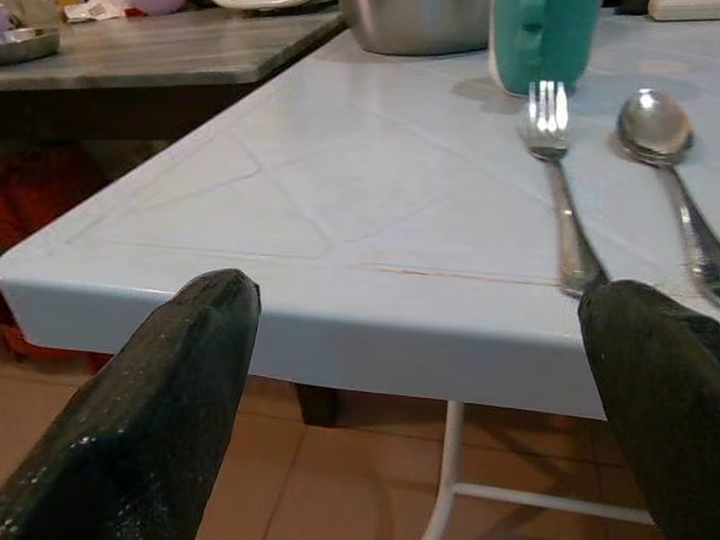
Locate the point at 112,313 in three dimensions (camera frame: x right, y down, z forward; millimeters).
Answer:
(-109, 19, 219)

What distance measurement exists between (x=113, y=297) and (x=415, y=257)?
13.1 cm

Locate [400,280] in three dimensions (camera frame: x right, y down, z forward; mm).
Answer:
(16, 4, 202)

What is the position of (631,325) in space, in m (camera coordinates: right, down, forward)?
(0.046, 0.010, 0.083)

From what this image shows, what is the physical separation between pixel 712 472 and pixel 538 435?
0.973 m

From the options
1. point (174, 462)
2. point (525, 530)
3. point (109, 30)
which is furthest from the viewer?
point (109, 30)

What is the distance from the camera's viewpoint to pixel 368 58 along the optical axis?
56.5 centimetres

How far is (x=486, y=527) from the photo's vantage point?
82.2cm

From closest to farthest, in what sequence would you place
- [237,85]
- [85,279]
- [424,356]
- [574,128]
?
[424,356], [85,279], [574,128], [237,85]

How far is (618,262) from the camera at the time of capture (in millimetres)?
200

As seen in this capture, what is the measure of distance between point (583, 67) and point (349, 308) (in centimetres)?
30.3

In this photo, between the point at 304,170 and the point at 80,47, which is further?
the point at 80,47

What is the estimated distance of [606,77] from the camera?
0.418m

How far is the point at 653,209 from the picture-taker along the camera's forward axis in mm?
231

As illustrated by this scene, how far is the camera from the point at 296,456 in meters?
0.967

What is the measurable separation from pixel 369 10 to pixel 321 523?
2.618 ft

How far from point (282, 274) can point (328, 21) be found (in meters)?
0.726

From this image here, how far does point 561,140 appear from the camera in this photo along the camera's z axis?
0.968ft

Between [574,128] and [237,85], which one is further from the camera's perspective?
[237,85]

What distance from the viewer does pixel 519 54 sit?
353 mm

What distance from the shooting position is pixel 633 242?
211mm

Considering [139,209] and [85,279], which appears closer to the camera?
[85,279]

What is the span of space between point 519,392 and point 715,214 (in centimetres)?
13.4
